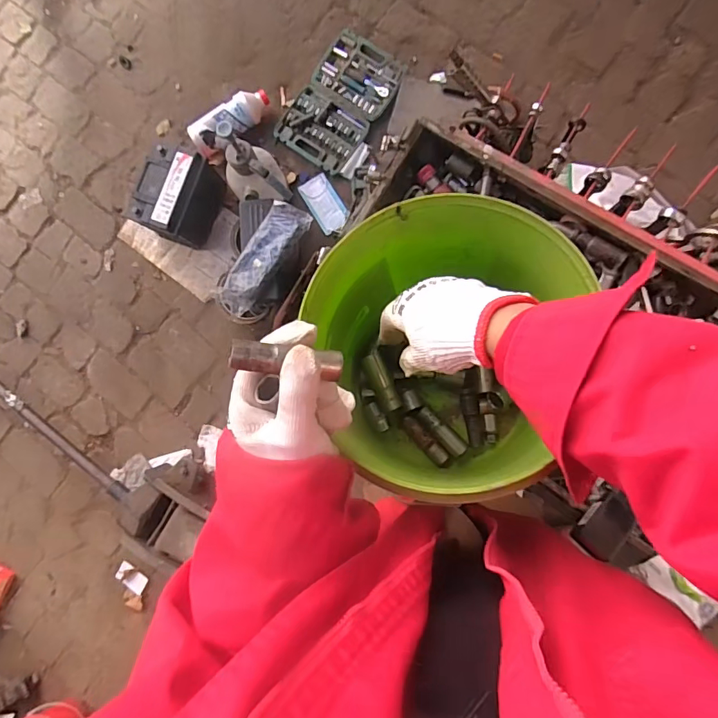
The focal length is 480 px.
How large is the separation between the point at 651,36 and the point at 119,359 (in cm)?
169.7

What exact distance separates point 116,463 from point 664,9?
1.935m

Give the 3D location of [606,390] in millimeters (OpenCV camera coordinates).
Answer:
(137, 18, 262)

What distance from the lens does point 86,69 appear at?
148.9cm

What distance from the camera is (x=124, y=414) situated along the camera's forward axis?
1417 millimetres

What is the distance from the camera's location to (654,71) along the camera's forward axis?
1.226 meters

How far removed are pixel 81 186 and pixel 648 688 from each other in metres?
1.725

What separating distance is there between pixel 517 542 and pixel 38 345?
1527mm

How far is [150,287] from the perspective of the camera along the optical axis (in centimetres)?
143.8

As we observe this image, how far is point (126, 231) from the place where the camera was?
1445 mm

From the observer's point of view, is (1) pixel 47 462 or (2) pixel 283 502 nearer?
(2) pixel 283 502

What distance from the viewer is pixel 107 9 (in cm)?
148.2

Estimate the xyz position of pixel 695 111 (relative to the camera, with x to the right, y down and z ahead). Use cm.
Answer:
(86.2, -63.3, 121.6)

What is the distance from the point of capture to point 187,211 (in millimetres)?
1311

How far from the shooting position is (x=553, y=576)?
36.4cm

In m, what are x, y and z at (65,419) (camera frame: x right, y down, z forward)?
(-0.880, 0.181, 1.426)

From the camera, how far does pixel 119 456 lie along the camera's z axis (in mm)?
1422

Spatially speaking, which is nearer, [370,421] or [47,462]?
[370,421]

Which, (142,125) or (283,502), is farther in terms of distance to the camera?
(142,125)

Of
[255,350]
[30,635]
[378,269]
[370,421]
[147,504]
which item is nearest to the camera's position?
[255,350]

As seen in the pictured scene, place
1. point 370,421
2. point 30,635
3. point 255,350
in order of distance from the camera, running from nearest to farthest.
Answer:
point 255,350 → point 370,421 → point 30,635

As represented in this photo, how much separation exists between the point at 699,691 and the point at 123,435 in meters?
1.474

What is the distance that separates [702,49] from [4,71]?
6.692 feet
